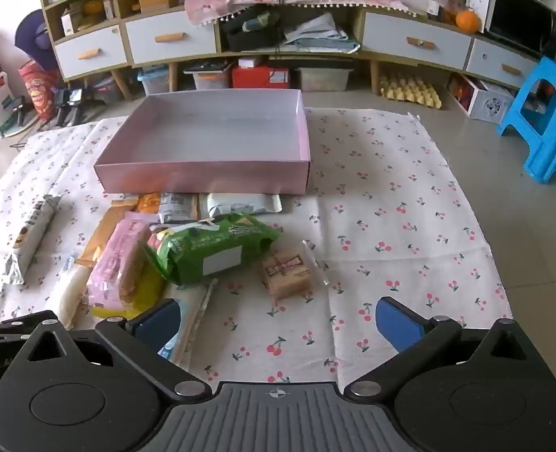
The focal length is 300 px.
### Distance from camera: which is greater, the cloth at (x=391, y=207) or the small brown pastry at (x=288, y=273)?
Probably the cloth.

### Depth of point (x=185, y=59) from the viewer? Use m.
Approximately 1.030 meters.

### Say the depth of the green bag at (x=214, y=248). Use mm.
About 243 millimeters from the camera.

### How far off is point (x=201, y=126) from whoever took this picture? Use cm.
Around 44.1 centimeters.

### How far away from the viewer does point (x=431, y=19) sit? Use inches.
Around 33.2 inches.

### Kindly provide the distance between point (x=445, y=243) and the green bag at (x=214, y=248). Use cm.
Roughly 24.4 centimeters in a straight line.

